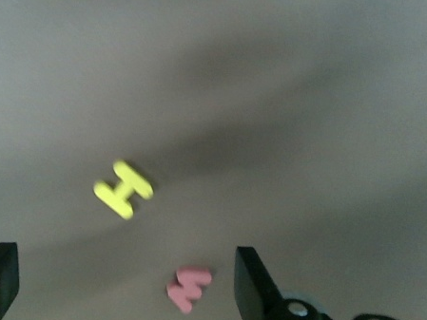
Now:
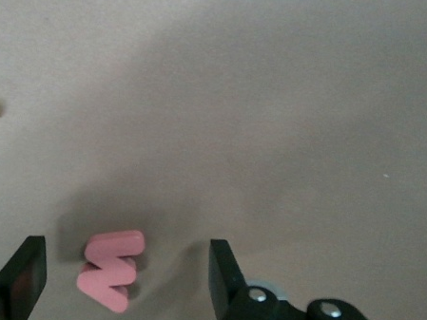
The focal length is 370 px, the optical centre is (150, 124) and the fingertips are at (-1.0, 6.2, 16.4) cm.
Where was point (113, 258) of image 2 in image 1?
[192, 283]
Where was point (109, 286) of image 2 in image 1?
[185, 297]
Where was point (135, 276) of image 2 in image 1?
[200, 295]
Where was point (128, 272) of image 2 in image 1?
[198, 292]
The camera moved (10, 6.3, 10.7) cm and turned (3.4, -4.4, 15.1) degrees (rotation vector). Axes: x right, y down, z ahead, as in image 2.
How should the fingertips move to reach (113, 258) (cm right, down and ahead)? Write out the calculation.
Match in image 1: (192, 283)
Lens distortion: small
Corrected for the turn = (192, 283) rotated by (-3.4, 4.4, -15.1) degrees = (267, 291)
Parallax in x = 267 − 113 = 154 px
Pixels from centre = 267 − 150 = 117 px
Depth = (focal length × move right − pixels from centre × move ahead) ÷ parallax = (370 × 10 − 117 × 10.7) ÷ 154 = (3700 − 1251.9) ÷ 154 = 2448.1 ÷ 154 = 15.9 cm
Right of the camera = (x − centre x) × depth ÷ focal length = (113 − 150) × 15.9 ÷ 370 = -1.6 cm
Down from the camera = (y − centre y) × depth ÷ focal length = (258 − 124) × 15.9 ÷ 370 = 5.8 cm
From the fingertips = (right, down, depth) − fingertips = (-1.6, 5.8, 15.9) − (-1.0, 6.2, 16.4) = (-0.6, -0.4, -0.5) cm
If I closed now, would that point be between the fingertips? yes
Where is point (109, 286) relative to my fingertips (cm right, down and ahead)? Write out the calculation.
Match in image 1: (185, 297)
Lens distortion: small
Corrected for the turn = (185, 297) rotated by (-3.4, 4.4, -15.1) degrees = (264, 307)
Parallax in x = 264 − 109 = 155 px
Pixels from centre = 264 − 150 = 114 px
Depth = (focal length × move right − pixels from centre × move ahead) ÷ parallax = (370 × 10 − 114 × 10.7) ÷ 155 = (3700 − 1219.8) ÷ 155 = 2480.2 ÷ 155 = 16.0 cm
Right of the camera = (x − centre x) × depth ÷ focal length = (109 − 150) × 16.0 ÷ 370 = -1.8 cm
Down from the camera = (y − centre y) × depth ÷ focal length = (286 − 124) × 16.0 ÷ 370 = 7.0 cm
From the fingertips = (right, down, depth) − fingertips = (-1.8, 7.0, 16.0) − (-1.0, 6.2, 16.4) = (-0.8, 0.8, -0.4) cm
If I closed now, would that point be between the fingertips? yes
